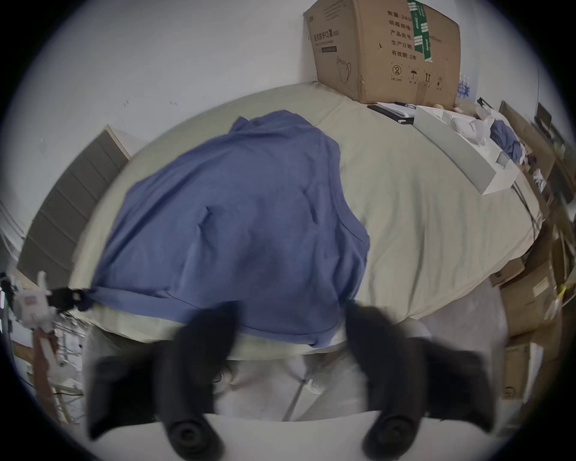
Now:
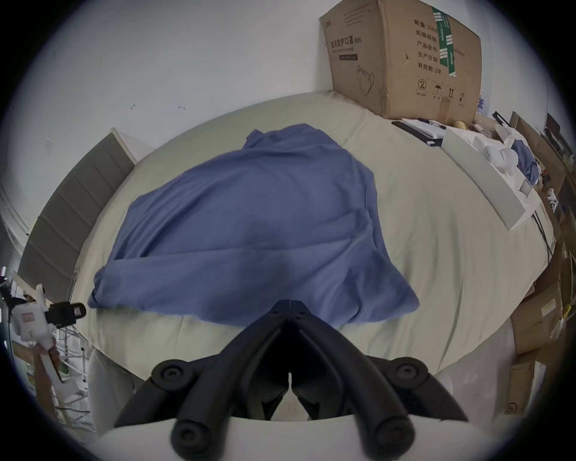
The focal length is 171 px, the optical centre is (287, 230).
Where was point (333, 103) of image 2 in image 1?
[315, 92]
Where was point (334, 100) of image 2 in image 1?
[317, 89]
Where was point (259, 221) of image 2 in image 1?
[239, 187]
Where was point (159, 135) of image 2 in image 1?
[152, 129]
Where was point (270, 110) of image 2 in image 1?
[256, 100]
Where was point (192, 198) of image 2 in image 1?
[184, 176]
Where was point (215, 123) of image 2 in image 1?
[205, 115]
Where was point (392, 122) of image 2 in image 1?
[368, 105]
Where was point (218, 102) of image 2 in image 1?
[208, 95]
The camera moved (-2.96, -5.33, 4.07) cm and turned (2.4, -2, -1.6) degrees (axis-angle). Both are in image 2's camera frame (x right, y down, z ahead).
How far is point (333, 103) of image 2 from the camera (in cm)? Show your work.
In image 1: (315, 92)
Lens distortion: too large to triangulate
Estimated depth ≈ 56.0 cm
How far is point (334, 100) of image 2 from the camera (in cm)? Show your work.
In image 1: (317, 89)
Lens distortion: too large to triangulate
Estimated depth ≈ 59.5 cm
